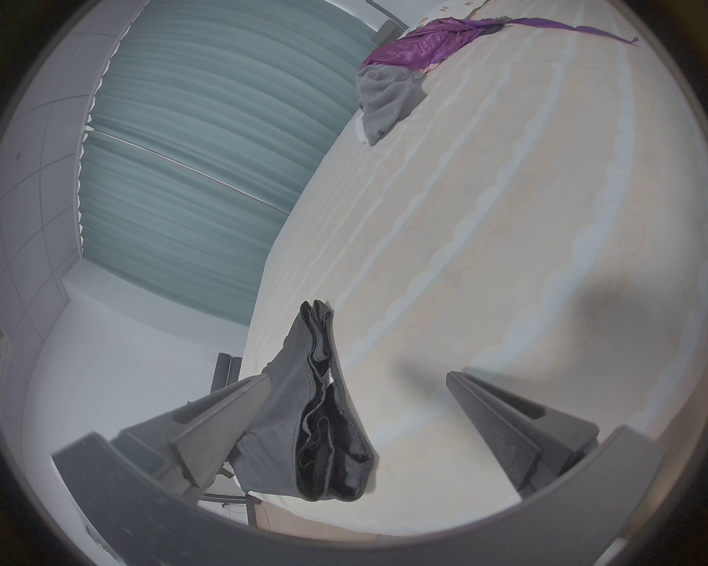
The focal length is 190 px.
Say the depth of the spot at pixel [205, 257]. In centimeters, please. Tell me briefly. About 164.5 centimeters from the camera.
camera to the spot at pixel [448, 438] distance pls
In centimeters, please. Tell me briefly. The depth is 8.1 centimeters.
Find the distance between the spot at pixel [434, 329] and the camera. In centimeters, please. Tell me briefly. About 11.9 centimeters from the camera.
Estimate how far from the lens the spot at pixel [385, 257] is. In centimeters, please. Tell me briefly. Roughly 19.1 centimeters.
